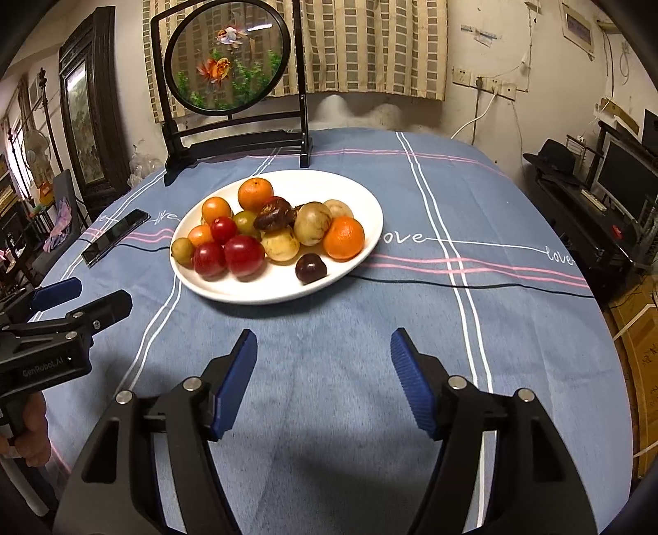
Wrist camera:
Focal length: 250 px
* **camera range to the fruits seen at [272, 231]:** 24.3 cm
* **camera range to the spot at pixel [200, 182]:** 44.5 cm
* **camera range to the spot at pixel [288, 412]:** 15.9 cm
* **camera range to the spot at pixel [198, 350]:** 19.8 cm
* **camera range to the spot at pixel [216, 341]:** 20.6 cm
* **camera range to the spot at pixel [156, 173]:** 53.3 cm
